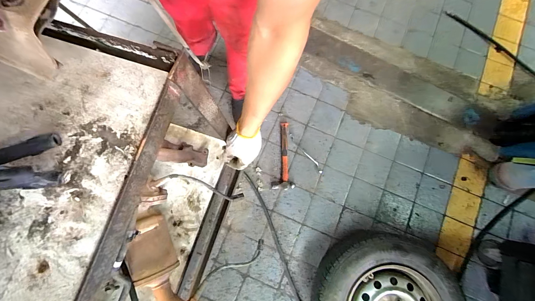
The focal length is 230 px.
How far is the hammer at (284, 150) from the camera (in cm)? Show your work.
Edge pixels: (283, 121), (283, 189)
Physical size parallel to the image plane ≈ 33.0 cm
Apparent size = 189 - 121 = 68 px
Depth = focal length × physical size / apparent size = 230 × 33.0 / 68 = 111.6 cm
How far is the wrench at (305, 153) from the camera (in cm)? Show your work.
Edge pixels: (288, 134), (323, 172)
Physical size parallel to the image plane ≈ 25.2 cm
Apparent size = √((323 - 288)² + (172 - 134)²) = 52 px
Depth = focal length × physical size / apparent size = 230 × 25.2 / 52 = 111.5 cm
